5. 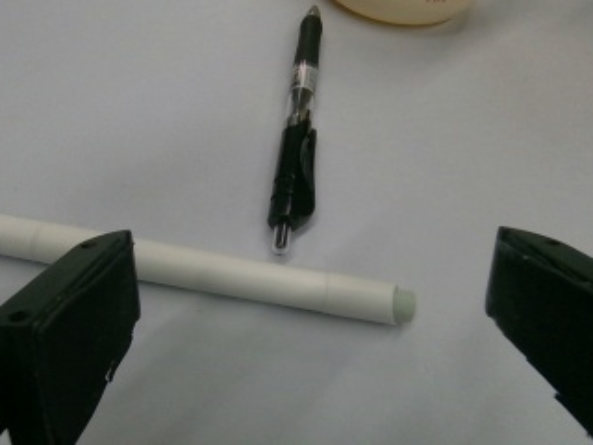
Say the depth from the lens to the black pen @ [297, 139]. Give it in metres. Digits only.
0.156
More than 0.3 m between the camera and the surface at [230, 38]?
No.
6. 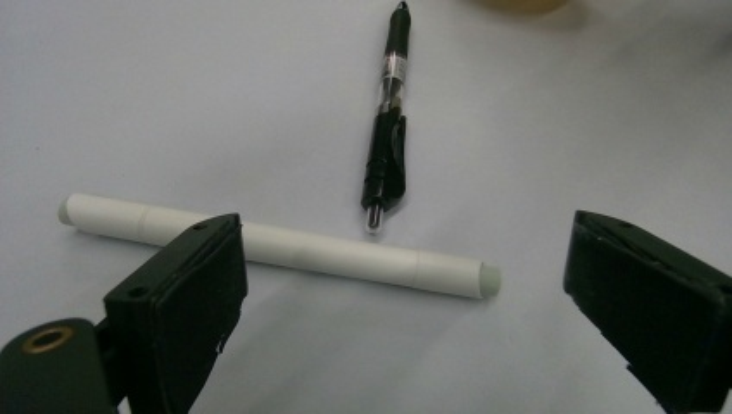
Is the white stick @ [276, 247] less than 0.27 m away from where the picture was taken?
Yes.
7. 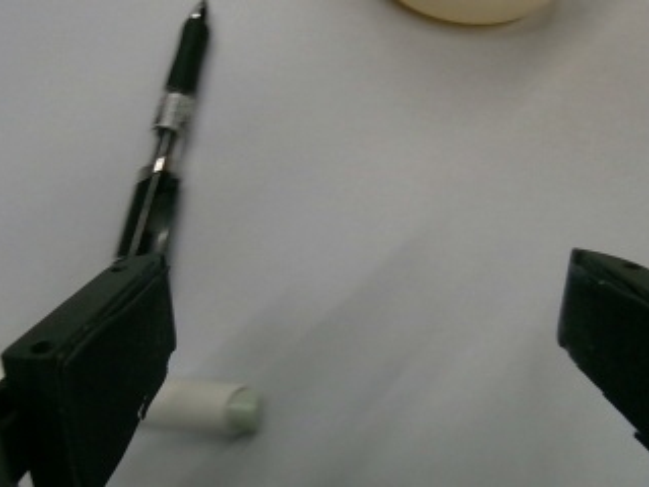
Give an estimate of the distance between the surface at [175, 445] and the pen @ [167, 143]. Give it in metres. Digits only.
0.097
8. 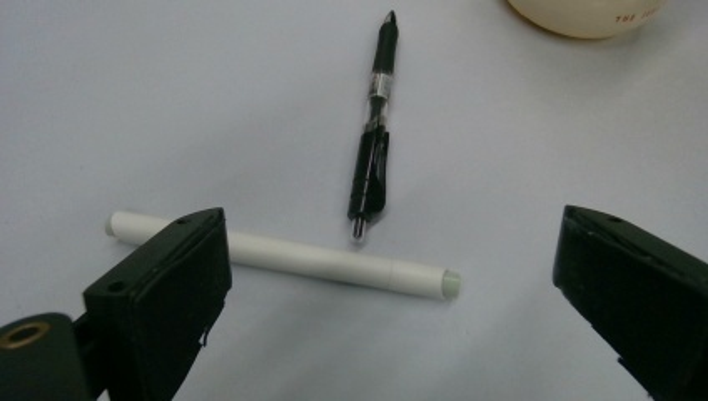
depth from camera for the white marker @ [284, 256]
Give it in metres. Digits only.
0.148
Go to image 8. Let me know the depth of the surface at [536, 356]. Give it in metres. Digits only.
0.144
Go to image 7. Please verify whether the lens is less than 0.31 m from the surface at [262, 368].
Yes.
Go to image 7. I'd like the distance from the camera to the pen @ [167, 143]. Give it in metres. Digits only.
0.152
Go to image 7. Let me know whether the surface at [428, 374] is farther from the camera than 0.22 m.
No.
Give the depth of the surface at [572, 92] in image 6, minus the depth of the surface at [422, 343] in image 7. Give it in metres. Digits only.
0.056
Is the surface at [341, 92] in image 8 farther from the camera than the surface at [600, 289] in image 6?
Yes.
